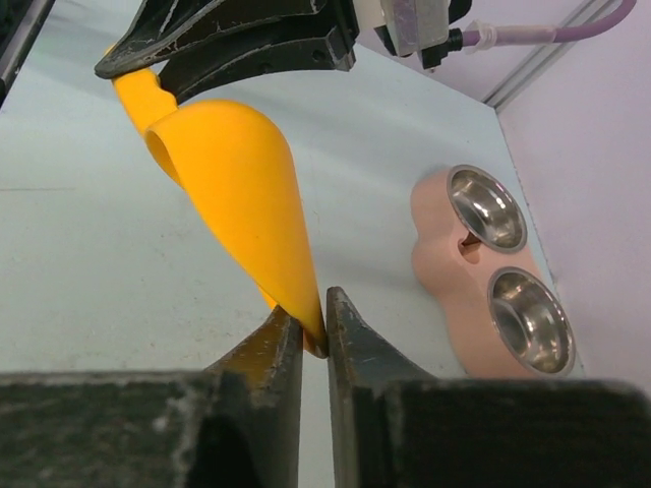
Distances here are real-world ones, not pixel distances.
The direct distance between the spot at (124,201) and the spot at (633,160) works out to 65.8 centimetres.
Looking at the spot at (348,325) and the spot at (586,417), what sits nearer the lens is the spot at (586,417).
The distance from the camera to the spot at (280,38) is 23.3 centimetres.
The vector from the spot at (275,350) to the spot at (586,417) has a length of 6.8 centimetres.
